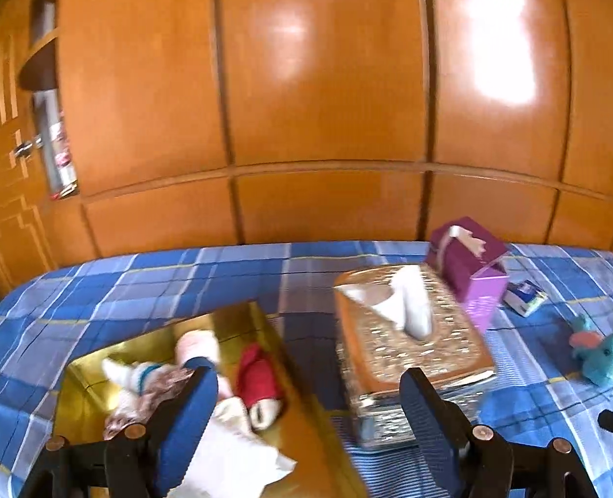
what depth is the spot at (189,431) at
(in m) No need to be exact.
0.07

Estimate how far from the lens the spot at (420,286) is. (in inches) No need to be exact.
9

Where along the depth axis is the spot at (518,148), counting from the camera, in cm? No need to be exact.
52

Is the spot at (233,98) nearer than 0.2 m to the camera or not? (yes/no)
No.

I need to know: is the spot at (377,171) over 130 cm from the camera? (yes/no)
No.

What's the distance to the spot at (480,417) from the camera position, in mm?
238

